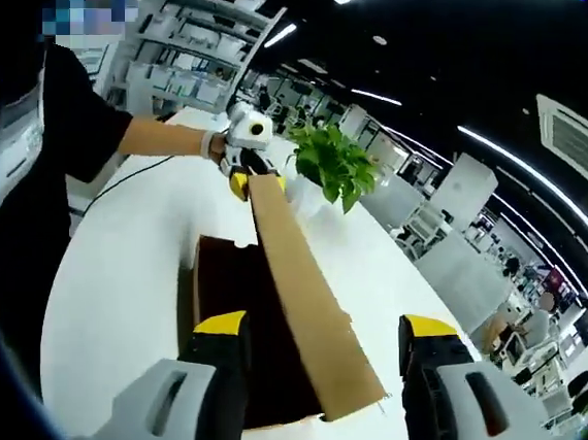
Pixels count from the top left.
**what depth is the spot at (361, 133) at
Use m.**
The depth is 5.231 m.

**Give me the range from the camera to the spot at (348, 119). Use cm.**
The depth is 513.7 cm.

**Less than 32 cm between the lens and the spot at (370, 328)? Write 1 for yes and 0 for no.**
0

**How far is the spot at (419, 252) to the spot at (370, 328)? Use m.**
Approximately 3.034 m.

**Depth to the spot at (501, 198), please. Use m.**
3.551 m or so.

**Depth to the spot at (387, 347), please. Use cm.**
Roughly 41.9 cm from the viewpoint.

